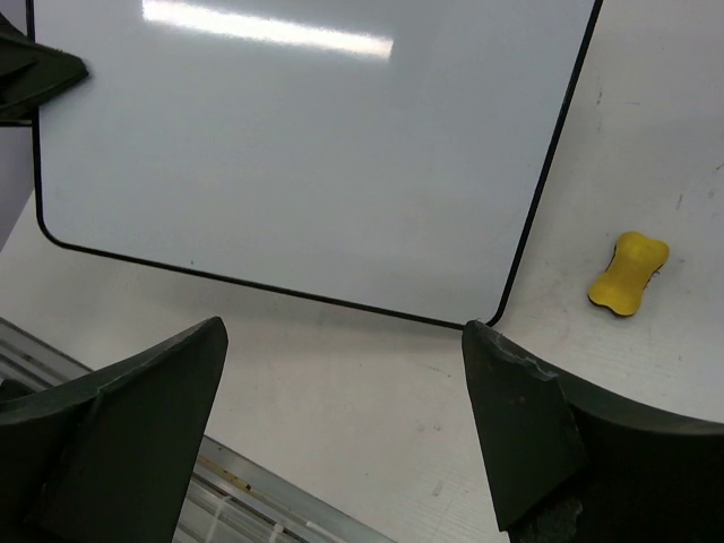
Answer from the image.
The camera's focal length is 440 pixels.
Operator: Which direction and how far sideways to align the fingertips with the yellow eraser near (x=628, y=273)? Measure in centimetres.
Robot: 23.0 cm to the right
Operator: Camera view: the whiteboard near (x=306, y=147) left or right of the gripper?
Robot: Left
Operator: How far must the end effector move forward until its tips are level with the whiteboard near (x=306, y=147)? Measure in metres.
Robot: Around 0.211 m
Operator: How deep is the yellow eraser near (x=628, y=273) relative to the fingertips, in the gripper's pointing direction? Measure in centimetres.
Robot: Around 15.7 cm
